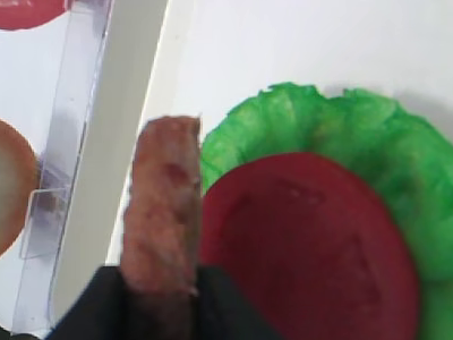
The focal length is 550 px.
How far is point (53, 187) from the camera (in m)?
0.315
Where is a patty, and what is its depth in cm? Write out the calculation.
Location: (160, 206)
Endpoints: (131, 295), (194, 298)
Apparent size = √((194 - 131)² + (298 - 295)²) = 63 px
Real size ≈ 1.2 cm
Depth = focal length × real size / apparent size = 550 × 1.2 / 63 = 10.5 cm
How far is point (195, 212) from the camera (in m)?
0.105
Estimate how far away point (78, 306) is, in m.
0.097
